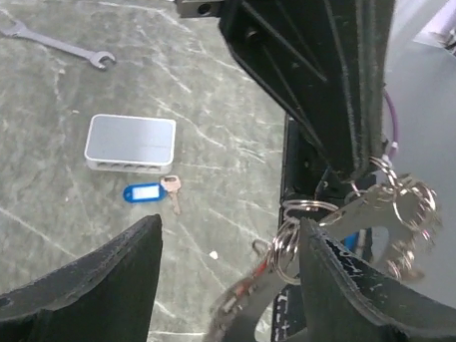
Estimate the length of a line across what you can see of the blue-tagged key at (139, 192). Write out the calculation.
Physical size ≈ 4.9 cm
Endpoints: (123, 194), (164, 191)
Size in pixels = √((164 − 123)² + (194 − 191)²) = 41 px
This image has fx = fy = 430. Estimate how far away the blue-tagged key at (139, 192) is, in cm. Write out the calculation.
Distance = focal length × physical size / size in pixels = 430 × 4.9 / 41 = 51.4 cm
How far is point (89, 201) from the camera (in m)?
0.50
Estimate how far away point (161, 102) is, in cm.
59.5
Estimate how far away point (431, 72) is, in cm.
72.6
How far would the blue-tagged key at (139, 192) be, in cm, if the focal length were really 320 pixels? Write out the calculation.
Distance = focal length × physical size / size in pixels = 320 × 4.9 / 41 = 38.2 cm
